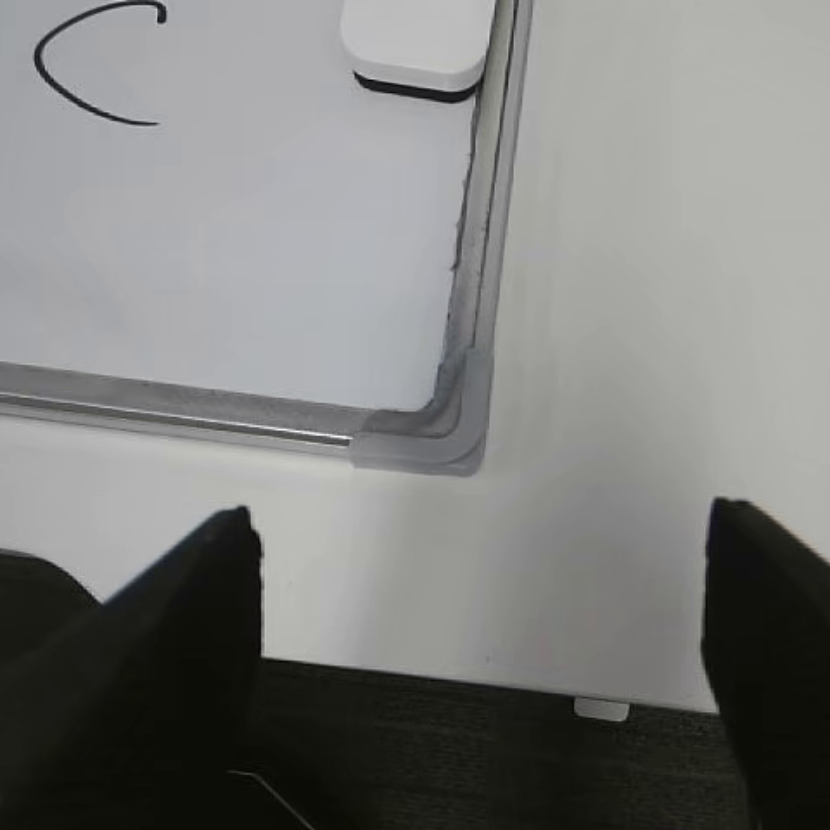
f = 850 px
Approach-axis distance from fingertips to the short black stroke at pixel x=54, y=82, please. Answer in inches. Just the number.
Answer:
11.4
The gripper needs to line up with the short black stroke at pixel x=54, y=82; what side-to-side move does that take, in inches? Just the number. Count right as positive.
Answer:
-6.9
